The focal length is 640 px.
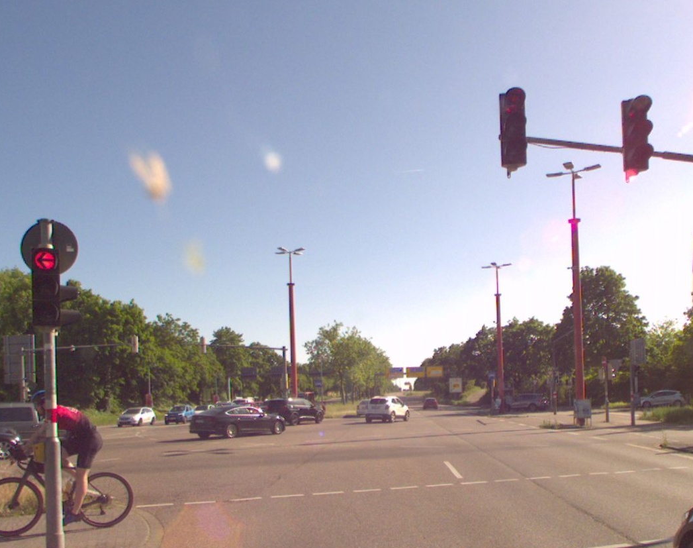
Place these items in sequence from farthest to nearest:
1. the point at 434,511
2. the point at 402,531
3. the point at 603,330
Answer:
the point at 603,330 → the point at 434,511 → the point at 402,531

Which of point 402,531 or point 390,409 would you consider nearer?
point 402,531

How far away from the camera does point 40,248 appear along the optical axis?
23.9 ft

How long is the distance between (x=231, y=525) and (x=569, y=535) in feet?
13.5

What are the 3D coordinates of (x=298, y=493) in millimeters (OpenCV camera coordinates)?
(-788, 3603, 10255)

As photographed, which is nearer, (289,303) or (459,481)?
(459,481)

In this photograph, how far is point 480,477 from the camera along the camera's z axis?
38.5ft

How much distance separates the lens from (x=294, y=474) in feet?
41.3

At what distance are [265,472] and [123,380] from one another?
6395 centimetres

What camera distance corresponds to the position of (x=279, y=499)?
963 centimetres

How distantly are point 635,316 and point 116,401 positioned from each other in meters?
56.9

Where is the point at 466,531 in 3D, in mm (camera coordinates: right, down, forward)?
(1398, 2940, 7016)

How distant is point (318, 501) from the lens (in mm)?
9430

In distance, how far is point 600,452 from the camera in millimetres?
15893

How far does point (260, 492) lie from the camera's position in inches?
413

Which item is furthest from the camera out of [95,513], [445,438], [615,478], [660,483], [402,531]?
[445,438]

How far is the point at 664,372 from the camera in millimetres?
65302

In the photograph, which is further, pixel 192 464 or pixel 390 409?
pixel 390 409

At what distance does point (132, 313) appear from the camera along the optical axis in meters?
67.2

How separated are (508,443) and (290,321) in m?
30.4

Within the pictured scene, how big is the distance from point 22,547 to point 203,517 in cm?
227

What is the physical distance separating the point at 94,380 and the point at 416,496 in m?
59.4

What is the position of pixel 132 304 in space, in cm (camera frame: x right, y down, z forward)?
(-2199, 344, 6777)
